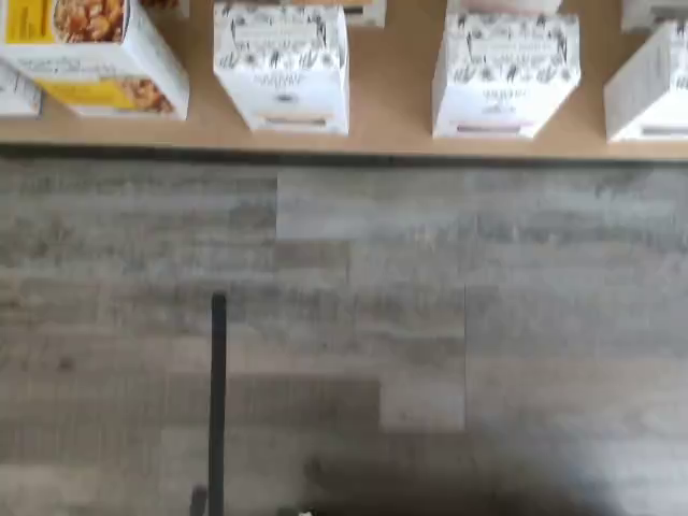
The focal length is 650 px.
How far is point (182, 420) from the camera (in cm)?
82.8
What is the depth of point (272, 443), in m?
0.820
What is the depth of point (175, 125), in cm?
79.0
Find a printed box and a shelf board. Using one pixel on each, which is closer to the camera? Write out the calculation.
Printed box: pixel (281, 63), depth ≈ 60.3 cm
Shelf board: pixel (392, 59), depth ≈ 79.0 cm
Comparison: 60.3 < 79.0
Closer to the camera: printed box
